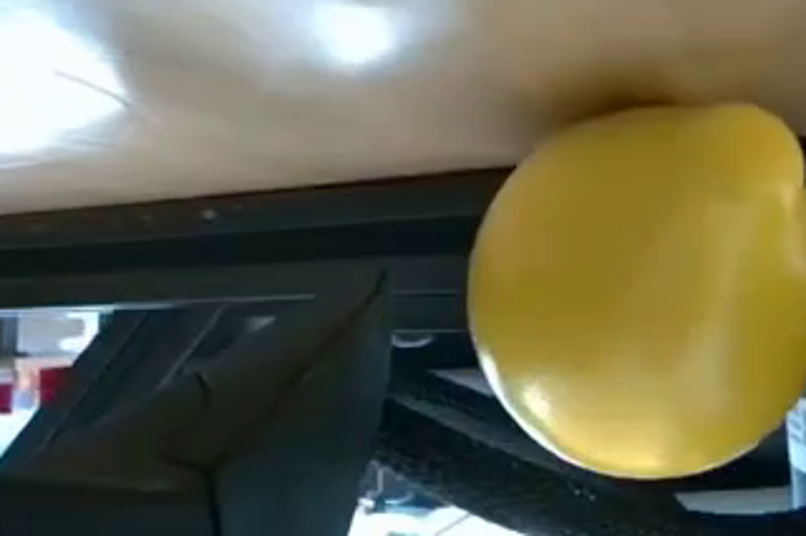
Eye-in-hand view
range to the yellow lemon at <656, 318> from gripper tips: 16 millimeters
